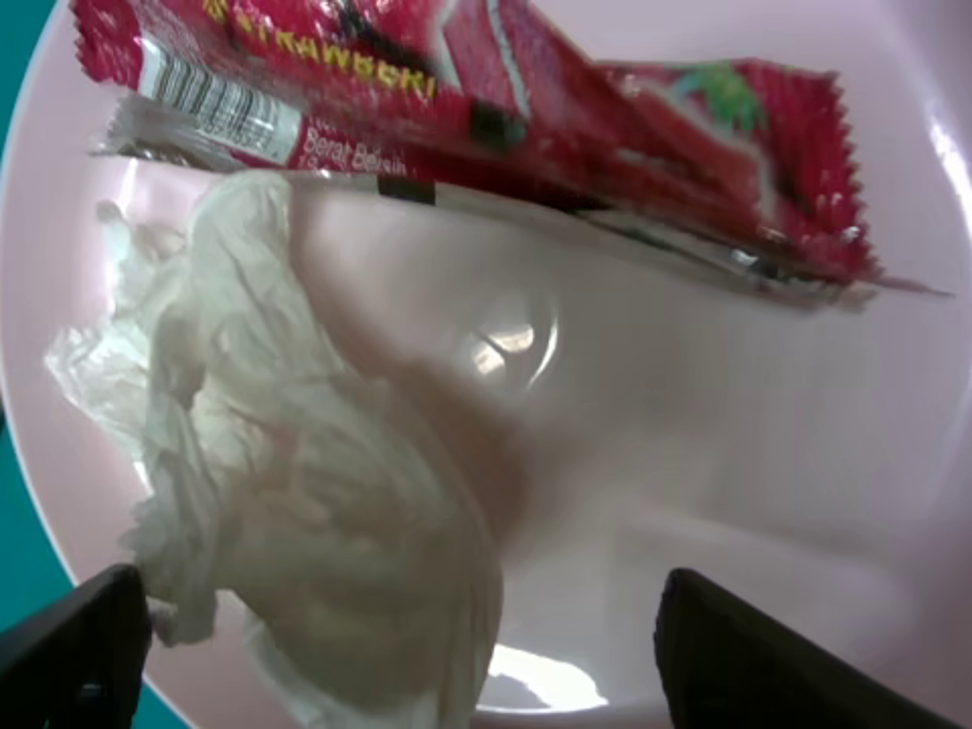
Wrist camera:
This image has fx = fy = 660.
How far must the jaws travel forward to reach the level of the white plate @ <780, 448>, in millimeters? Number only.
19

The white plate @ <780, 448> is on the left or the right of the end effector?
right

